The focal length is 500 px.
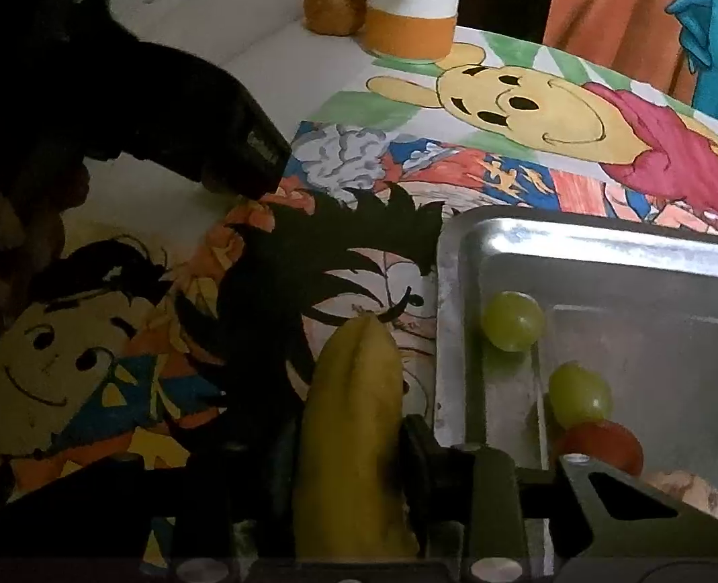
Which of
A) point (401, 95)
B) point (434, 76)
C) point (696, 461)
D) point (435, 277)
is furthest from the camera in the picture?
point (434, 76)

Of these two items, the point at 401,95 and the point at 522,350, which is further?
the point at 401,95

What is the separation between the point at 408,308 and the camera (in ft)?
0.684

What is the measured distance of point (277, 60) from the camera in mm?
380

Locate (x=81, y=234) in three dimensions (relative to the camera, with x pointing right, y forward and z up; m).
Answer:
(-0.142, 0.230, 0.030)

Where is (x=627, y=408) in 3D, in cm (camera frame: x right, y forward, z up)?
(10.7, 17.7, -4.6)

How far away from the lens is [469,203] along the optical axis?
0.848ft

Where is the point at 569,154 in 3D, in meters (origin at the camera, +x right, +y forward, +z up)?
(0.137, 0.300, 0.090)

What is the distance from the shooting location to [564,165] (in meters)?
0.286

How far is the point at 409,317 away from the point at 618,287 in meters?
0.106

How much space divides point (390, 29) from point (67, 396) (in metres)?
0.354

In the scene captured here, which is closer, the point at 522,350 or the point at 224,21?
the point at 522,350

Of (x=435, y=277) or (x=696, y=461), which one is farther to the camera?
(x=435, y=277)

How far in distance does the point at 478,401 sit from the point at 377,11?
0.332 m

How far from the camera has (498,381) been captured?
0.608 ft

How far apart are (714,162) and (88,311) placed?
0.447 m

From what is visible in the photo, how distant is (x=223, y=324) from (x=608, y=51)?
25.65 inches

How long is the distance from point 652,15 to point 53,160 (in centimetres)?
70.0

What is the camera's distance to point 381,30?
0.378m

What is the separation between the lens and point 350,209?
0.252m

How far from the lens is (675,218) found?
24.7 centimetres

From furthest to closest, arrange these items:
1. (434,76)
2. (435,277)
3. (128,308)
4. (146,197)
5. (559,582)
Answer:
(434,76) → (146,197) → (435,277) → (128,308) → (559,582)

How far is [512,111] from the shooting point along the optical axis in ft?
1.133
